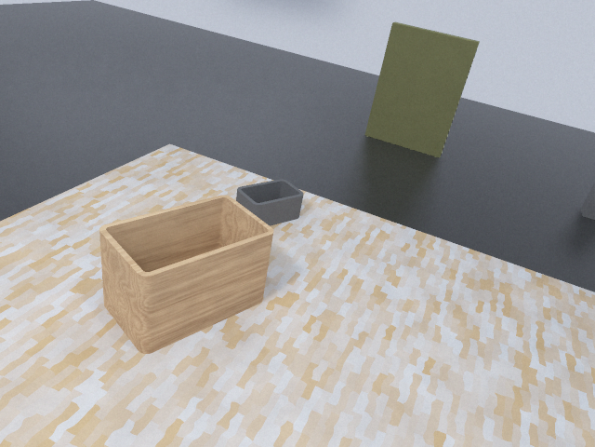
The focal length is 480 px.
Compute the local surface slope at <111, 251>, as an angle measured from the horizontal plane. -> 89 degrees
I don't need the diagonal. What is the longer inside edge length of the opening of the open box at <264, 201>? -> 4.1 inches
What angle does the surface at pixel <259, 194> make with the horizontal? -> 90 degrees
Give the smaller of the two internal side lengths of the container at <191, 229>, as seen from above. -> 4.2 inches
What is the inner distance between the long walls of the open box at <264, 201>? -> 2.3 inches
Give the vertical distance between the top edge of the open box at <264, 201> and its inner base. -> 1.8 inches
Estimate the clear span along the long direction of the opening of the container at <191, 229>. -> 7.3 inches
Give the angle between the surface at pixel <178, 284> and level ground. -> 90 degrees
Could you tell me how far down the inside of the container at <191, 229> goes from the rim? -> 4.6 inches
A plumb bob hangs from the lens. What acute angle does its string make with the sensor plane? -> 31 degrees
